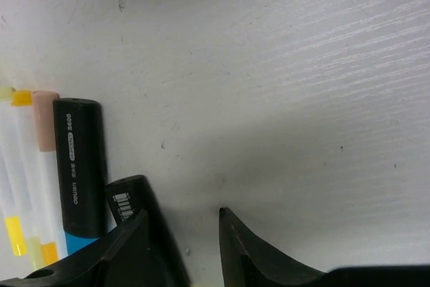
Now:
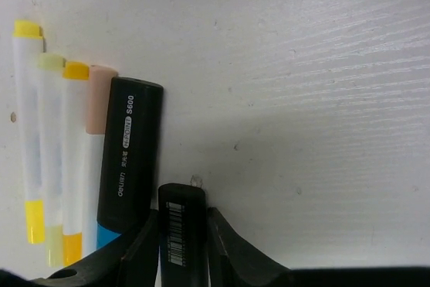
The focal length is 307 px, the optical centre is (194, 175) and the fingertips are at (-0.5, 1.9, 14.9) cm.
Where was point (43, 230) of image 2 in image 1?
[24, 242]
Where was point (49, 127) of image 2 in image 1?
[10, 150]
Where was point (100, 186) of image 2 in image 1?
[61, 198]
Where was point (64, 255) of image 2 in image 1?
[45, 262]
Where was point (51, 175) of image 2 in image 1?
[20, 193]
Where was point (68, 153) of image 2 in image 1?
[30, 172]
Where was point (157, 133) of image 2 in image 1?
[102, 144]
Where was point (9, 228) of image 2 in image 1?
[0, 244]
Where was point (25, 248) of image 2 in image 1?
[15, 260]
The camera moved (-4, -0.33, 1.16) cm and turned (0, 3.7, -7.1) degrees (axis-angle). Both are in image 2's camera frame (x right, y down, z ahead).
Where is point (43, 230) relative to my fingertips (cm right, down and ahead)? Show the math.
Match in image 1: (24, 242)
Lens distortion: small
With the camera's turn undone = (24, 242) rotated by (0, -3.7, 7.1) degrees = (-10, 221)
Disparity in x = -10 - 43 = -53 px
Pixels from centre = -10 - 194 = -204 px
Depth = (focal length * move right - pixels from centre * move ahead) / disparity = (307 * (-4) - (-204) * 1.16) / (-53) = (-1228 - (-236.64)) / (-53) = -991.36 / (-53) = 18.7 cm
Right of the camera = (x - centre x) * depth / focal length = (43 - 194) * 18.7 / 307 = -9.2 cm
Down from the camera = (y - centre y) * depth / focal length = (230 - 175) * 18.7 / 307 = 3.4 cm
Offset = (right, down, depth) - fingertips = (-9.2, 3.4, 18.7) - (-0.5, 1.9, 14.9) = (-8.7, 1.5, 3.8) cm
Would closing now pinch that exact spot? no
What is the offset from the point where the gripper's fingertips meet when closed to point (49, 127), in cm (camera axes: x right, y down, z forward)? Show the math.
Match in image 1: (10, 150)
Lens distortion: small
With the camera's turn undone = (10, 150) rotated by (0, -3.7, 7.1) degrees = (-13, 124)
Disparity in x = -13 - 49 = -62 px
Pixels from centre = -13 - 194 = -207 px
Depth = (focal length * move right - pixels from centre * move ahead) / disparity = (307 * (-4) - (-207) * 1.16) / (-62) = (-1228 - (-240.12)) / (-62) = -987.88 / (-62) = 15.9 cm
Right of the camera = (x - centre x) * depth / focal length = (49 - 194) * 15.9 / 307 = -7.5 cm
Down from the camera = (y - centre y) * depth / focal length = (127 - 175) * 15.9 / 307 = -2.5 cm
Offset = (right, down, depth) - fingertips = (-7.5, -2.5, 15.9) - (-0.5, 1.9, 14.9) = (-7.0, -4.4, 1.0) cm
Would closing now pinch that exact spot? no
